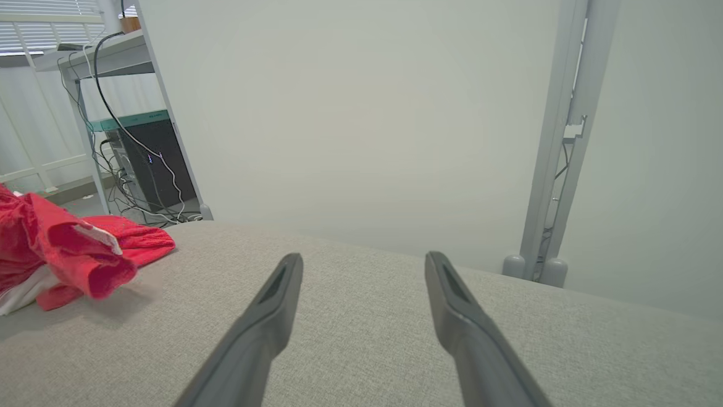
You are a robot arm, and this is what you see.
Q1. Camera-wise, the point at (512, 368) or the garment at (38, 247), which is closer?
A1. The point at (512, 368).

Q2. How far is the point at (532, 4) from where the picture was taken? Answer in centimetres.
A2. ~46.5 cm.

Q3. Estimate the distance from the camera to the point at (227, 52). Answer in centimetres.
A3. ~76.2 cm.

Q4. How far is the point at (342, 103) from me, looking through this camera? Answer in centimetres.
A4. ~66.9 cm.

